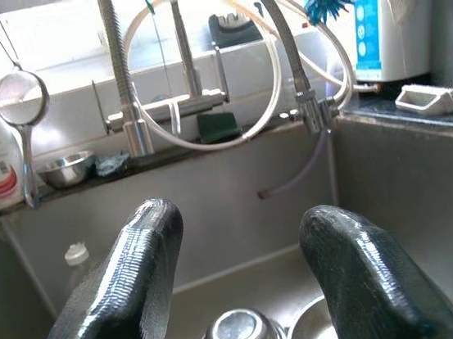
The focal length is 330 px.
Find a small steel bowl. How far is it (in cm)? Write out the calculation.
Pixel: (64, 172)
Opposite edges: (42, 179), (94, 162)
Apparent size = sqrt((94 - 42)^2 + (179 - 162)^2) = 55 px
Real size ≈ 7.5 cm
Depth = focal length * real size / apparent size = 330 * 7.5 / 55 = 45.0 cm
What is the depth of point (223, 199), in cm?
53.4
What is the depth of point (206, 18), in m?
0.563
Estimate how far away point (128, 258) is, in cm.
6.4
